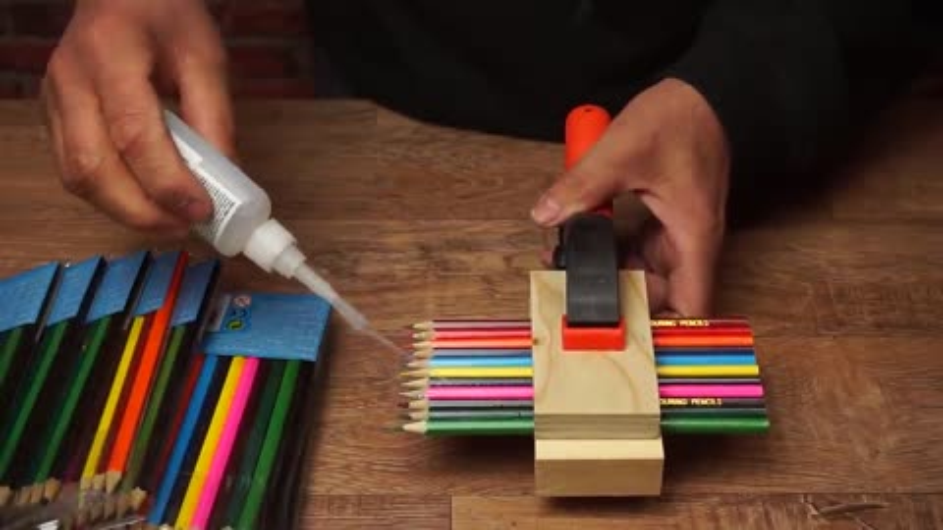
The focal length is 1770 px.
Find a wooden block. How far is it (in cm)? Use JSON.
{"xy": [594, 401], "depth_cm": 80.8}
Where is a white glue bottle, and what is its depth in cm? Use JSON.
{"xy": [250, 220], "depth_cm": 87.8}
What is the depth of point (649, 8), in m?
1.027
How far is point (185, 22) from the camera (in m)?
0.917
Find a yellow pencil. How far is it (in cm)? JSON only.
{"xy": [110, 403], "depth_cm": 86.6}
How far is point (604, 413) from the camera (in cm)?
80.3
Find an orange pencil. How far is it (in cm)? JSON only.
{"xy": [144, 377], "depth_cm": 87.6}
